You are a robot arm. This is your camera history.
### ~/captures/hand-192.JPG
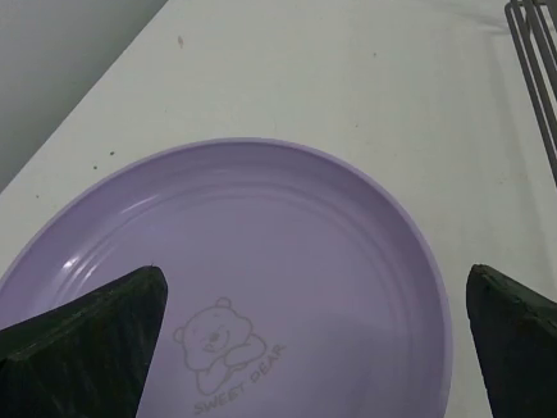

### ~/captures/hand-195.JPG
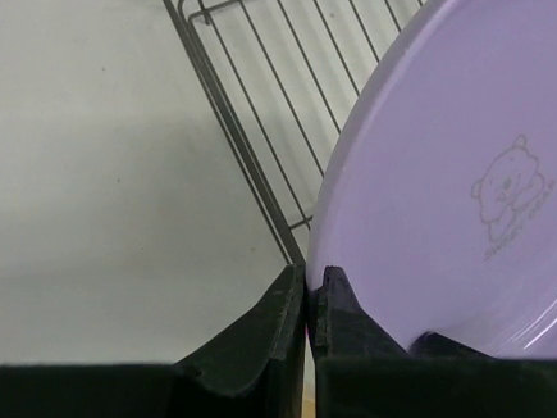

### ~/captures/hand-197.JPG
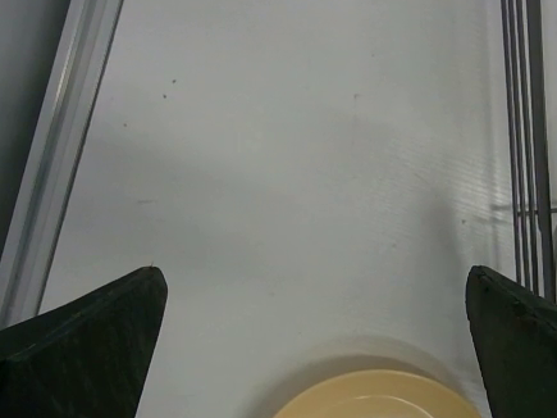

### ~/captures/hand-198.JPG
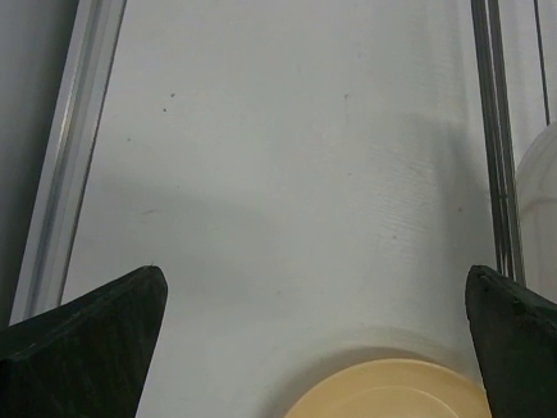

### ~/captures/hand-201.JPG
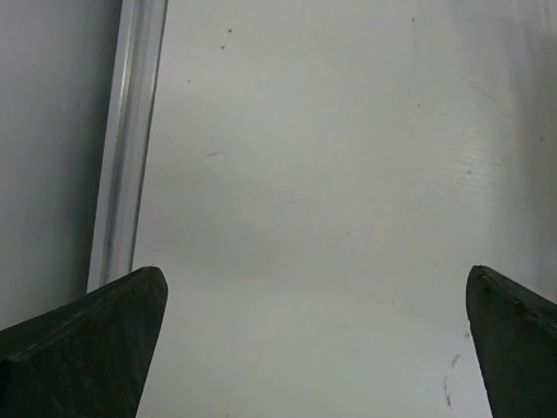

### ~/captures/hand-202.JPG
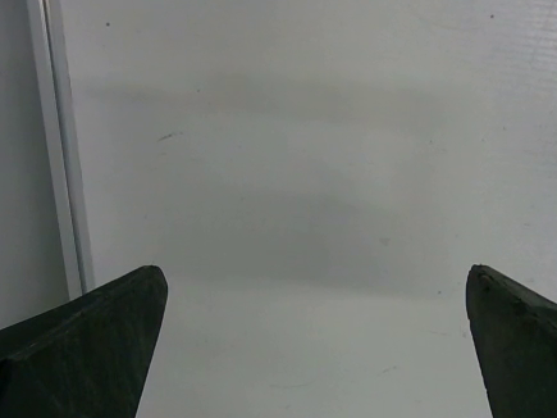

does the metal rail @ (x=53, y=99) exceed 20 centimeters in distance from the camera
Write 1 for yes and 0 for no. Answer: 1
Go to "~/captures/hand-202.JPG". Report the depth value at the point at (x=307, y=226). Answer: 24.1 centimeters from the camera.
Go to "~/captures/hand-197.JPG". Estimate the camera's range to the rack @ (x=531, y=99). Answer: Maybe 34.7 centimeters.
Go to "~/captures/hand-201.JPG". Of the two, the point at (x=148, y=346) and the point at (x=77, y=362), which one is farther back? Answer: The point at (x=148, y=346) is further.
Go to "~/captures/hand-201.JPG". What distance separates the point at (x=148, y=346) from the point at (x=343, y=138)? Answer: roughly 25.2 centimeters
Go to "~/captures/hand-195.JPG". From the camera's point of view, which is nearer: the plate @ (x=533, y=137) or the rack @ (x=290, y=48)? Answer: The plate is the nearer one.
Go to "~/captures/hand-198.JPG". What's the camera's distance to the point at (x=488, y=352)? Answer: 12.3 centimeters, roughly.
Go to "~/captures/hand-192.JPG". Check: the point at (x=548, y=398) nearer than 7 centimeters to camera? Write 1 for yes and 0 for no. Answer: 0
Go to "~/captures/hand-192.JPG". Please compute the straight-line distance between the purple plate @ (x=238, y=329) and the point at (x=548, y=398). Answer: Straight line: 15.6 centimeters.
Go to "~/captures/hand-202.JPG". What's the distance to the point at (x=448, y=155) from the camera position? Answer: Approximately 20.9 centimeters.
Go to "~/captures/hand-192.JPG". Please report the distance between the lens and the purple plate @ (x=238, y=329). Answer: 22.7 centimeters or so.
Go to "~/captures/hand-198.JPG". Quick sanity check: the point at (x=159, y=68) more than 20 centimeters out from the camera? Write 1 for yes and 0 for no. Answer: 1
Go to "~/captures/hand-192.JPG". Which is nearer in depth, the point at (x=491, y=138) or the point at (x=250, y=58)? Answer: Going with the point at (x=491, y=138).
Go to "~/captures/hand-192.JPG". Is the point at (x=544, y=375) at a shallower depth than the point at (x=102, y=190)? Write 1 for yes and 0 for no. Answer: 1
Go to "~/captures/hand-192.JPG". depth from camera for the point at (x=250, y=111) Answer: Roughly 30.9 centimeters from the viewpoint.
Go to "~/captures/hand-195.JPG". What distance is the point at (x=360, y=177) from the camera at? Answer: 14.0 centimeters from the camera.
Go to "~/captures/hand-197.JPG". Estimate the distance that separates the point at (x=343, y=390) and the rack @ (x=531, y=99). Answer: Around 25.4 centimeters.
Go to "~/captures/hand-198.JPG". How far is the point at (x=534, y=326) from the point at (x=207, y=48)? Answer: About 34.6 centimeters.
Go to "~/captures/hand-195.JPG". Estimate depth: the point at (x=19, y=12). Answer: The camera is 42.5 centimeters from the point at (x=19, y=12).
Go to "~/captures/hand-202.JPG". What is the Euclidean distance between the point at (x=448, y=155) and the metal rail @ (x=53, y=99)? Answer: Around 20.9 centimeters, point to point.
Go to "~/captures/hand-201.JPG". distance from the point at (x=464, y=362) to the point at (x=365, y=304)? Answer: approx 8.6 centimeters
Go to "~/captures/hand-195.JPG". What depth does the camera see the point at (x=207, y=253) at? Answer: 43.2 centimeters or so.
